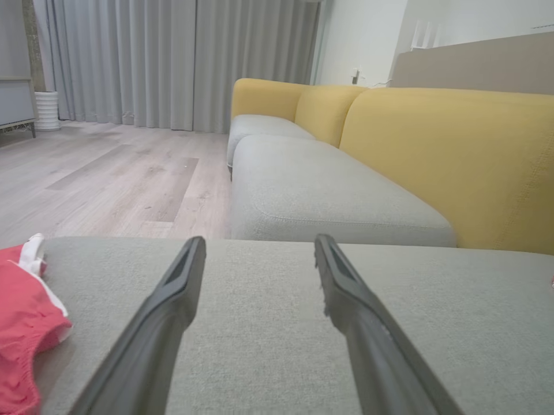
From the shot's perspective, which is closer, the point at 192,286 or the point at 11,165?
the point at 192,286

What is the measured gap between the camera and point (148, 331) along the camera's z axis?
0.063 m

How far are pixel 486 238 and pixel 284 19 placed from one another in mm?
3594

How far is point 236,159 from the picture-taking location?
1369mm

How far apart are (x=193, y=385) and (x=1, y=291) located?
210 millimetres

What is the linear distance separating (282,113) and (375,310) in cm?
299.0

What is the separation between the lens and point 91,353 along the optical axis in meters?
0.226

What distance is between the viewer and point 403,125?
44.79 inches

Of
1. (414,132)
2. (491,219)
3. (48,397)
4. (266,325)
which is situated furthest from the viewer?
(414,132)

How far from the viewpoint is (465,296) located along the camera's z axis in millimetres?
373

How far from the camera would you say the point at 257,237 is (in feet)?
2.206

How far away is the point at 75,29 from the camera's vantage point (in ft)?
10.104

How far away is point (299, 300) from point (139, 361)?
285 millimetres

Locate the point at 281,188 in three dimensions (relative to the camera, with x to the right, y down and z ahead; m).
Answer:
(0.011, -0.054, 0.789)

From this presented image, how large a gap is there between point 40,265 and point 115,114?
3.870 meters

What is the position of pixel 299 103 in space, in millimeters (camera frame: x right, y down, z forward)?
(212, -1009, 2782)

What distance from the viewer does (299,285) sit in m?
0.355

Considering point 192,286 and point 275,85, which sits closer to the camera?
point 192,286

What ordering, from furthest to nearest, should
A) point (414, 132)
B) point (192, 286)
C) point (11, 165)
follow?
1. point (11, 165)
2. point (414, 132)
3. point (192, 286)

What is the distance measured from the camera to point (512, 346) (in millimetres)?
298

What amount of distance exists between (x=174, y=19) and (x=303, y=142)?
2834mm

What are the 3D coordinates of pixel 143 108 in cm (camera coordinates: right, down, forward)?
(-170.3, -126.8, 351.4)

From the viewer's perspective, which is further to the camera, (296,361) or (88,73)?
(88,73)
